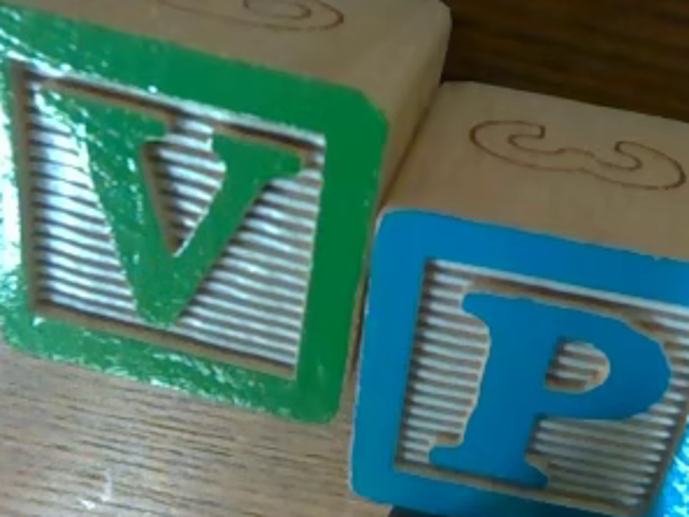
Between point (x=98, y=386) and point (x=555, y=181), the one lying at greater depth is point (x=98, y=386).
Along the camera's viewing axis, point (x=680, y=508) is 0.061m out.
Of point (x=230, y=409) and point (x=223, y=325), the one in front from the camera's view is point (x=223, y=325).
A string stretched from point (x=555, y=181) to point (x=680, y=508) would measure 0.030m.
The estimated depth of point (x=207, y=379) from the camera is 0.067m.
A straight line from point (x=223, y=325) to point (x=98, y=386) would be 0.059m long.
